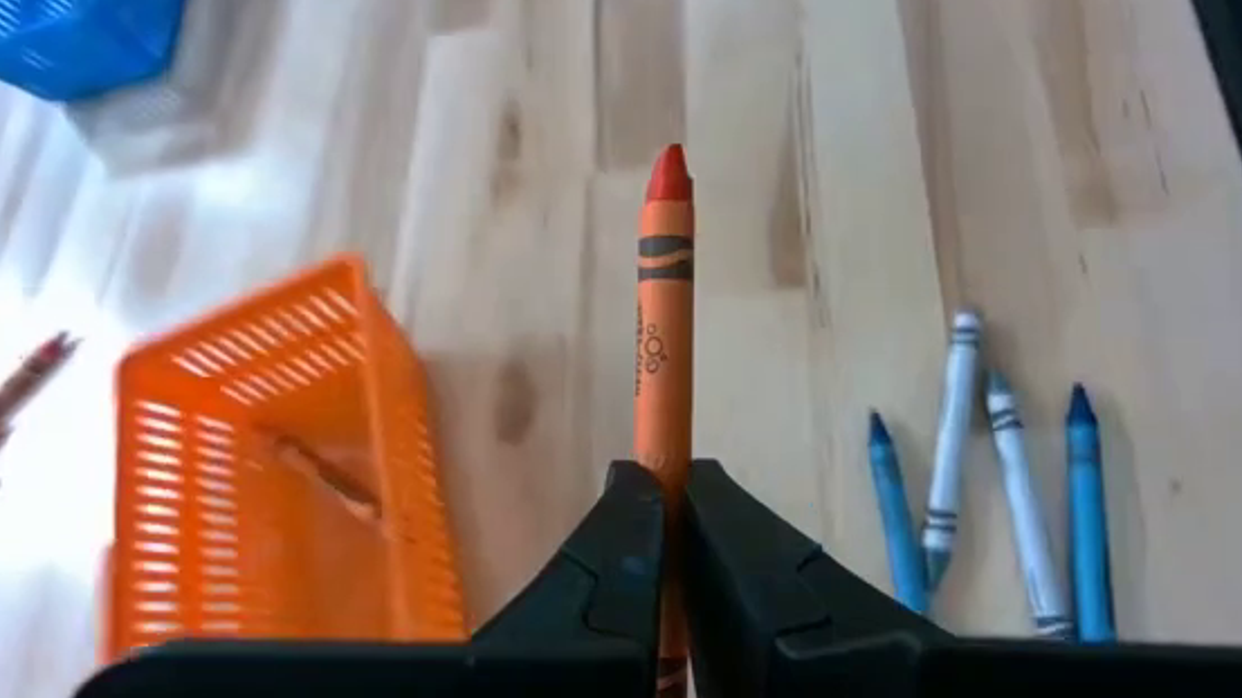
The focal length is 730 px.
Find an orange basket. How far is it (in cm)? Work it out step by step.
Pixel: (250, 557)
Edges: (118, 464), (432, 447)
Apparent span = √((432 − 118)² + (464 − 447)²) = 314 px
Physical span ≈ 11.3 cm
Depth = focal length × physical span / apparent span = 730 × 11.3 / 314 = 26.3 cm
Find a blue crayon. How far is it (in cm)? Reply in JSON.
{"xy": [903, 555], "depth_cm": 22.0}
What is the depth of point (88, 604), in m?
0.31
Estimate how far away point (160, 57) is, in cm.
42.3
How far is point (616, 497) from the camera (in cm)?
8.9
